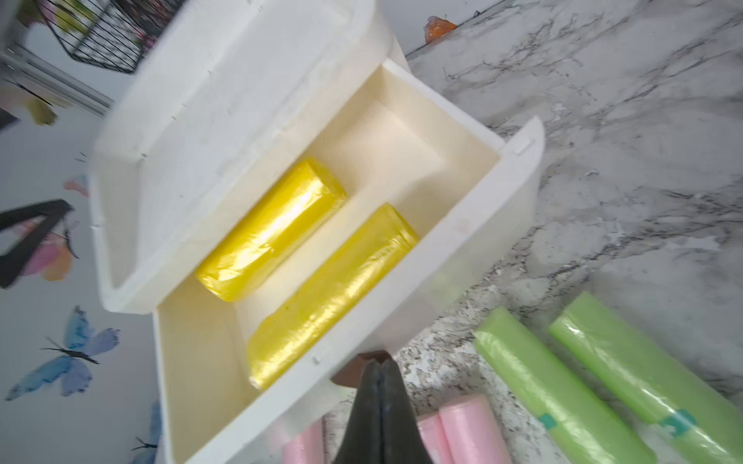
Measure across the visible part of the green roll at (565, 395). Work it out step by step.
True size ≈ 4.5 cm
Opposite edges: (540, 420), (580, 381)
Size in pixels = √((580 − 540)² + (420 − 381)²) = 56 px
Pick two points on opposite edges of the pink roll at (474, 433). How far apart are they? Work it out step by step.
True size ≈ 4.8 cm
Opposite edges: (448, 442), (498, 426)
Size in pixels = √((498 − 448)² + (442 − 426)²) = 52 px
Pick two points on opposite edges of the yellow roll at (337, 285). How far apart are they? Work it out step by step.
True size ≈ 12.6 cm
Opposite edges: (249, 371), (404, 220)
Size in pixels = √((404 − 249)² + (371 − 220)²) = 216 px
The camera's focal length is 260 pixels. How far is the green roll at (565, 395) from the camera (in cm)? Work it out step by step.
Distance = focal length × true size ÷ size in pixels = 260 × 4.5 ÷ 56 = 20.9 cm
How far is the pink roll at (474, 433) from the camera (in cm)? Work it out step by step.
Distance = focal length × true size ÷ size in pixels = 260 × 4.8 ÷ 52 = 24.0 cm
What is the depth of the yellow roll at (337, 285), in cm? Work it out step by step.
Distance = focal length × true size ÷ size in pixels = 260 × 12.6 ÷ 216 = 15.2 cm
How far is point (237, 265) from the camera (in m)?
0.186
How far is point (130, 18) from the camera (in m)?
0.312
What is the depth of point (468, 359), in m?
0.288
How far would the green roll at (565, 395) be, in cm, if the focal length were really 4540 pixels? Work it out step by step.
Distance = focal length × true size ÷ size in pixels = 4540 × 4.5 ÷ 56 = 364.8 cm
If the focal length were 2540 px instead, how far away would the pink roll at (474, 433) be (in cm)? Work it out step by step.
Distance = focal length × true size ÷ size in pixels = 2540 × 4.8 ÷ 52 = 234.5 cm
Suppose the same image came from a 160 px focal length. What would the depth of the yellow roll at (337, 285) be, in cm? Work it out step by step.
Distance = focal length × true size ÷ size in pixels = 160 × 12.6 ÷ 216 = 9.3 cm
